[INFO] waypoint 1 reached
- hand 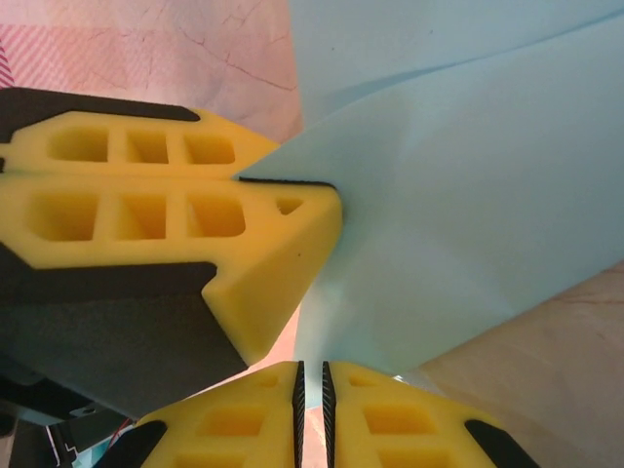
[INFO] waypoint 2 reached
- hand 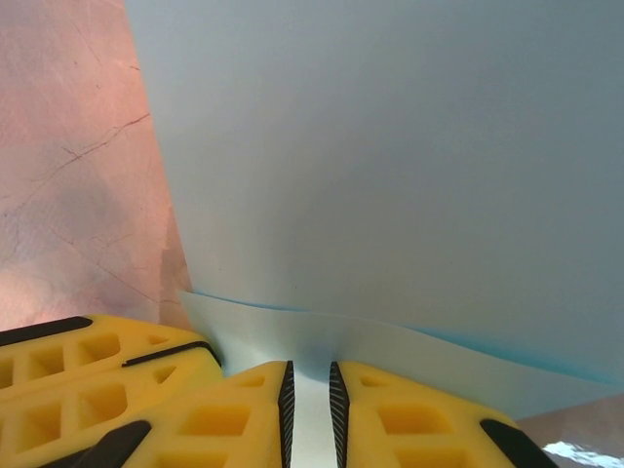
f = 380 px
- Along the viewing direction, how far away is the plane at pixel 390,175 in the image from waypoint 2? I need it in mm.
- 66 mm
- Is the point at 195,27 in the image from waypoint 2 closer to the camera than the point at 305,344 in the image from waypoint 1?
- yes
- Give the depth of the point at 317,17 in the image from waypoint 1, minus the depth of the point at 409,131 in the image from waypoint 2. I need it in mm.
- 21 mm
